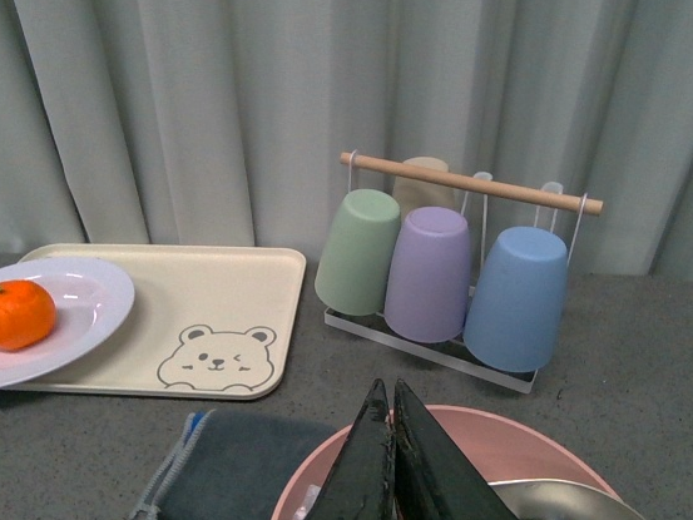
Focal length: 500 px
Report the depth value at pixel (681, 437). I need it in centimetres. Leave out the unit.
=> 43.3
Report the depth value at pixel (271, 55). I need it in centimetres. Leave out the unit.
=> 56.2
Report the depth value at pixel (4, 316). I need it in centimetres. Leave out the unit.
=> 48.5
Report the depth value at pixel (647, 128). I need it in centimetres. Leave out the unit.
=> 59.2
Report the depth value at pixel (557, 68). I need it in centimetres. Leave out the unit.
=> 56.5
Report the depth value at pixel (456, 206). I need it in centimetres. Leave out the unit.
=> 52.8
